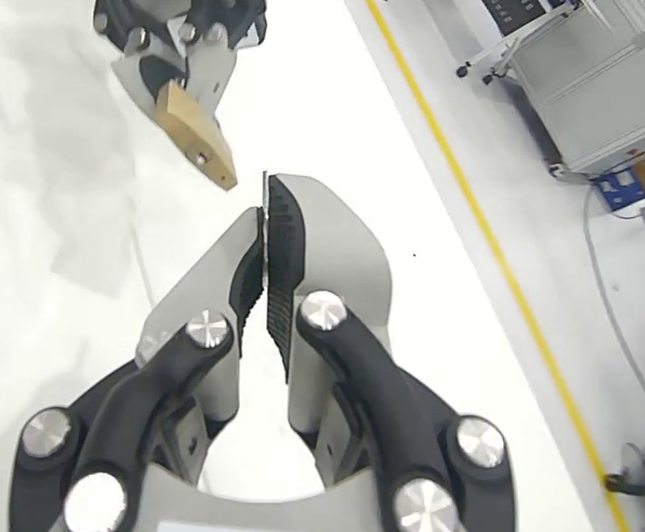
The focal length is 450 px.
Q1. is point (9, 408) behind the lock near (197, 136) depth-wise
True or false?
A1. true

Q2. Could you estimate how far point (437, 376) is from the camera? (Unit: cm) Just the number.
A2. 42.8

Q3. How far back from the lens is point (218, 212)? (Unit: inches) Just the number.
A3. 13.2

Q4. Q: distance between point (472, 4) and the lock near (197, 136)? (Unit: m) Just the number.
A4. 3.682

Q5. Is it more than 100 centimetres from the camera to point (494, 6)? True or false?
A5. true

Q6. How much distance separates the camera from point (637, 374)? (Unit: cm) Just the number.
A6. 245.0

